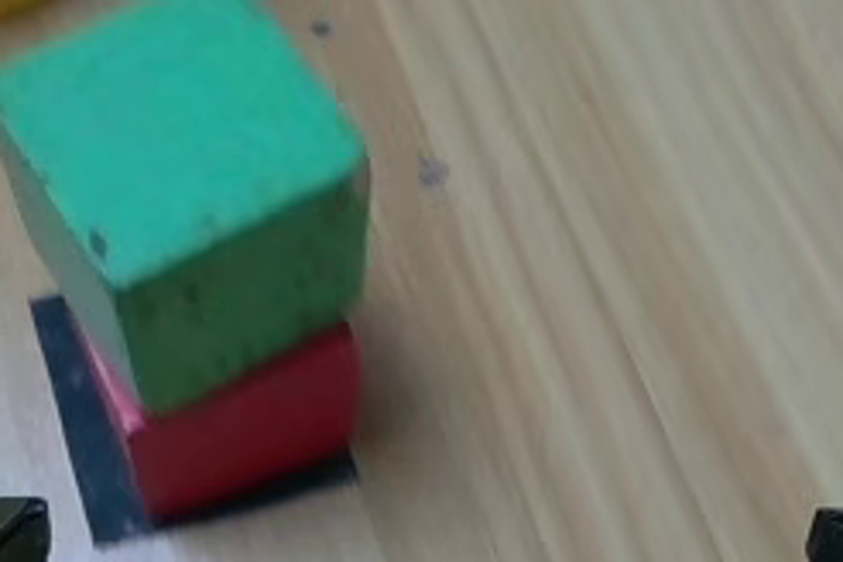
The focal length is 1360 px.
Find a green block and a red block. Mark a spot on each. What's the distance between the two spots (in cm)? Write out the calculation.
Green block: at (186, 169), depth ≈ 17.8 cm
Red block: at (286, 416), depth ≈ 22.6 cm
Difference across the image ≈ 3.2 cm
Depth difference = 22.6 - 17.8 = 4.8 cm
Straight-line distance = sqrt(difference across the image^2 + depth difference^2) = sqrt(3.2^2 + 4.8^2) = 5.8 cm
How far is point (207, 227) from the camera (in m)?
0.17
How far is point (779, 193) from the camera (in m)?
0.28
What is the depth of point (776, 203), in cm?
27.4
